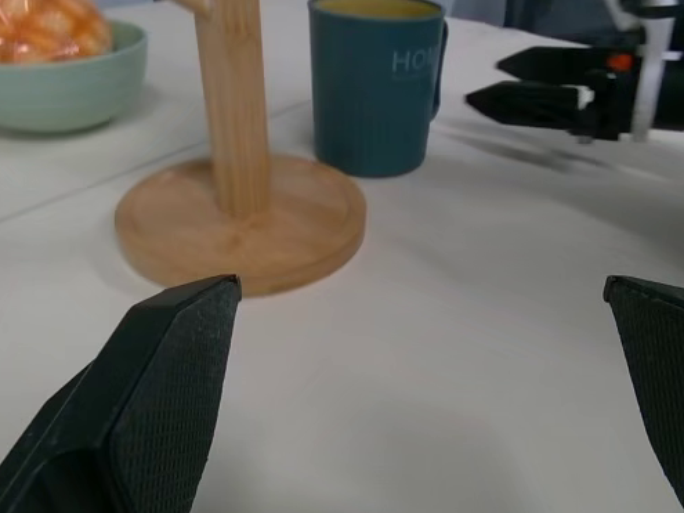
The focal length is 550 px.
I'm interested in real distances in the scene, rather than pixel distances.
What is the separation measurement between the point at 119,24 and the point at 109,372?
412 mm

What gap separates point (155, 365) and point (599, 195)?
0.328 meters

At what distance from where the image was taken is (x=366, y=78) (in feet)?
1.001

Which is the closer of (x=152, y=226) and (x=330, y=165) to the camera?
(x=152, y=226)

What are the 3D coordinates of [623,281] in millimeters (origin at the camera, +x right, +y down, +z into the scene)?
(46, 4, 87)

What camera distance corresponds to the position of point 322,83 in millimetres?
323

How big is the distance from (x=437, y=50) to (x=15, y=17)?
0.879 feet

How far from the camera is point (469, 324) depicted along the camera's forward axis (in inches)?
9.36

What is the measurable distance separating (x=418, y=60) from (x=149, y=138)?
0.638 ft

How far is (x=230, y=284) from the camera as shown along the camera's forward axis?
99 mm

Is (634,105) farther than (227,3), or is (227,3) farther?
(634,105)

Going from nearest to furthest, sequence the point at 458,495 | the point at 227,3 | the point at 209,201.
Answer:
1. the point at 458,495
2. the point at 227,3
3. the point at 209,201

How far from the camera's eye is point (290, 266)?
251 millimetres

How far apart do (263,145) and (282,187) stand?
0.141 feet

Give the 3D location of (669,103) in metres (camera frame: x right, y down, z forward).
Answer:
(0.189, -0.089, 0.304)

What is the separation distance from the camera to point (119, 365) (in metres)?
0.068

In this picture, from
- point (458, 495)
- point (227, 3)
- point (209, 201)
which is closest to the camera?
point (458, 495)

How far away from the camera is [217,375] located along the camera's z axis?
9.1 cm

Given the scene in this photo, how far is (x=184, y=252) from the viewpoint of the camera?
25.4 cm

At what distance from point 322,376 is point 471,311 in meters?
0.076

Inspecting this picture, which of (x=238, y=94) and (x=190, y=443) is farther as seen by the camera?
(x=238, y=94)

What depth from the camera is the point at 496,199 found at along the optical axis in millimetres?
329

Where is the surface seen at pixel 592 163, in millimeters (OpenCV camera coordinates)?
(175, -65, 373)
